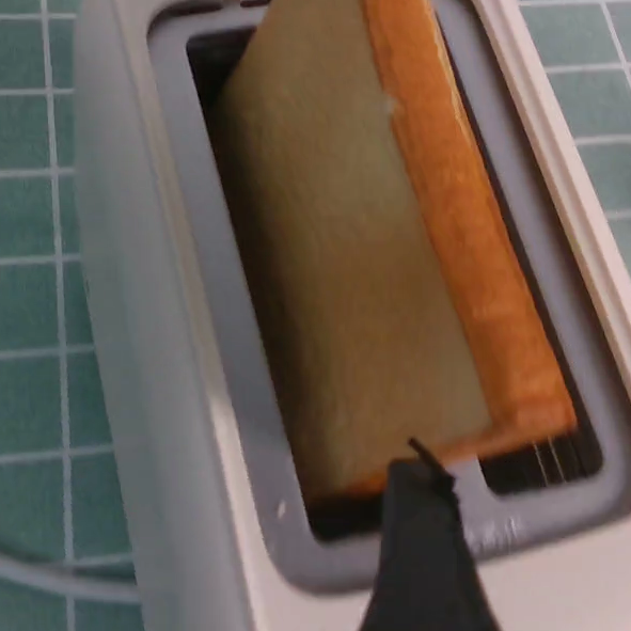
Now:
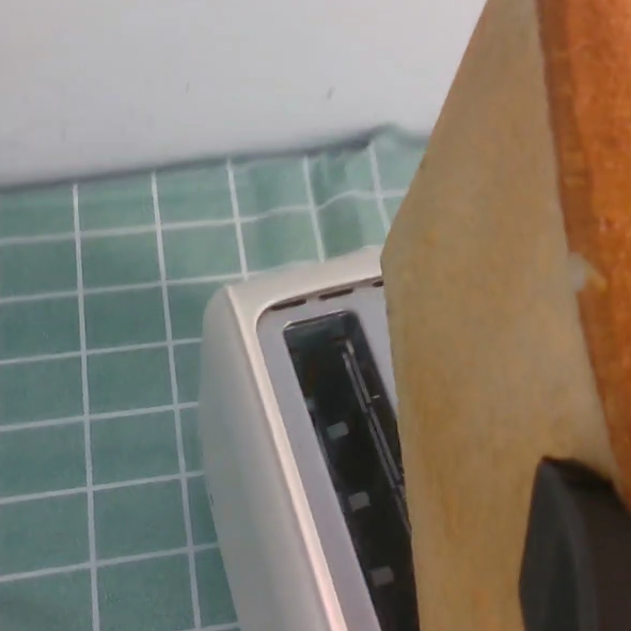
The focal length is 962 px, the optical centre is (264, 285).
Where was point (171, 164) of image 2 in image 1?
out of view
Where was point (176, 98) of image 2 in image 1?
out of view
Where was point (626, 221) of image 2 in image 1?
moved
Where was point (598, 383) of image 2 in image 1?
moved
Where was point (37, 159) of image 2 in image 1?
out of view
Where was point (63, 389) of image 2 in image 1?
out of view
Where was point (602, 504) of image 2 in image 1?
on the gripper
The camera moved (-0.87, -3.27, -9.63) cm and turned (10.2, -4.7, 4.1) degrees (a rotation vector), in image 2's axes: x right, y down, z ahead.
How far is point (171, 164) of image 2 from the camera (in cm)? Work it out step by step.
Match in image 1: out of view, so can't triangulate
Depth: about 59.1 cm
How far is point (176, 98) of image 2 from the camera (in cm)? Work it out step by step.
Match in image 1: out of view, so can't triangulate
Depth: about 54.3 cm
